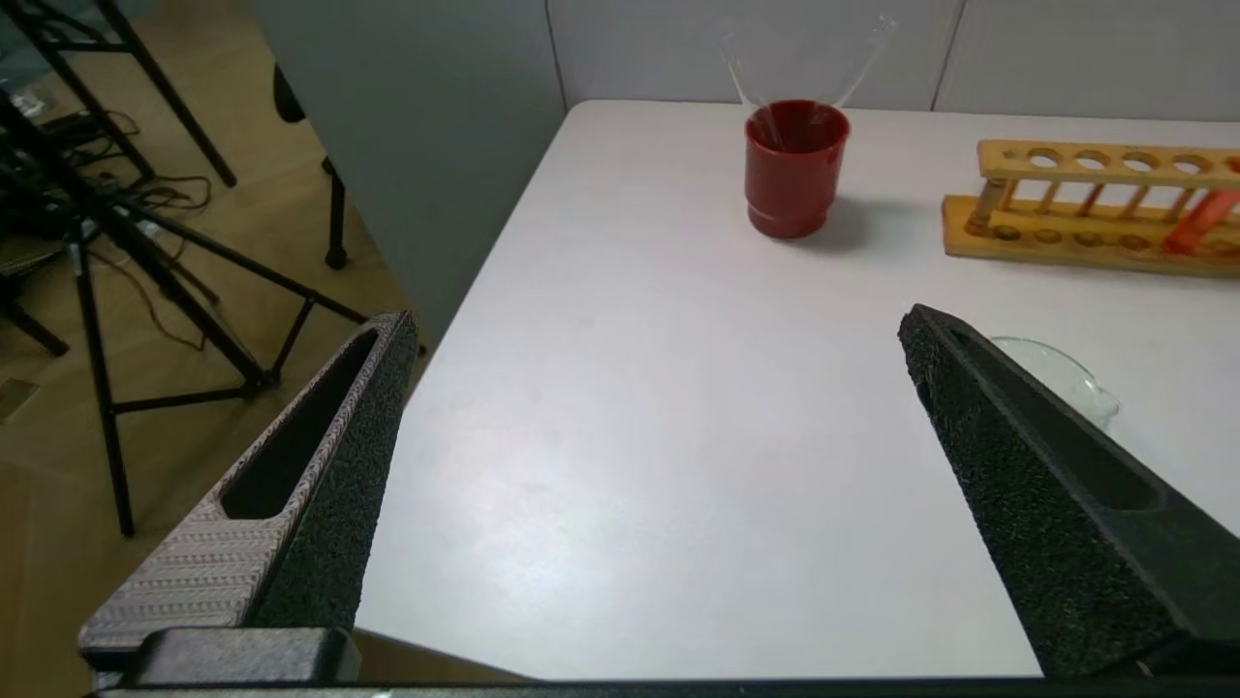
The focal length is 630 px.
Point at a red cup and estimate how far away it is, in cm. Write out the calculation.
Position in the image: (798, 127)
Opposite edges: (796, 237), (798, 100)
Apparent span = √((798 - 796)² + (237 - 100)²) = 137 px
Real span ≈ 11.4 cm
Distance from the camera = focal length × real span / apparent span = 630 × 11.4 / 137 = 52.4 cm
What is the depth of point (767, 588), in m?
0.367
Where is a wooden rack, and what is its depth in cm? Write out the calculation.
Position in the image: (1082, 234)
Opposite edges: (1090, 266), (1095, 143)
Apparent span = √((1095 - 1090)² + (266 - 143)²) = 123 px
Real span ≈ 9.5 cm
Distance from the camera = focal length × real span / apparent span = 630 × 9.5 / 123 = 48.7 cm
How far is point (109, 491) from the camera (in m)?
1.484
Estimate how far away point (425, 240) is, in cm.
108.9
